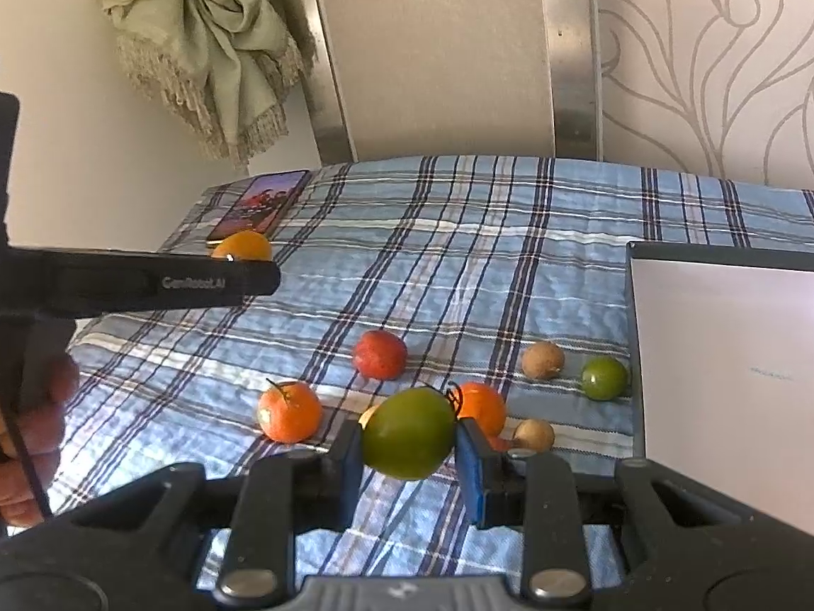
Compared with the green fruit located at column 410, row 432, does the orange located at column 288, row 412 need the focus ring turned more toward minimum focus? no
Towing the green fruit located at column 410, row 432 and the orange located at column 288, row 412 away from the lens together, is the orange located at column 288, row 412 the trailing one? no
